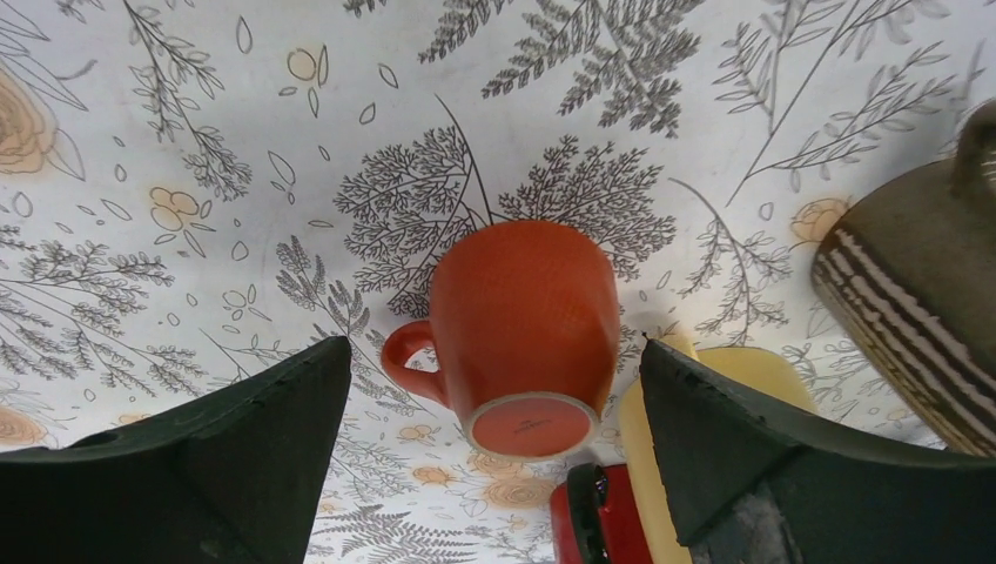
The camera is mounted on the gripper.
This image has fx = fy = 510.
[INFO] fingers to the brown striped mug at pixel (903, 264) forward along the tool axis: 0.5 inches.
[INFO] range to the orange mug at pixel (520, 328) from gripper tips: 0.6 inches.
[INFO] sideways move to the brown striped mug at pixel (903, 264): 4.5 inches right.
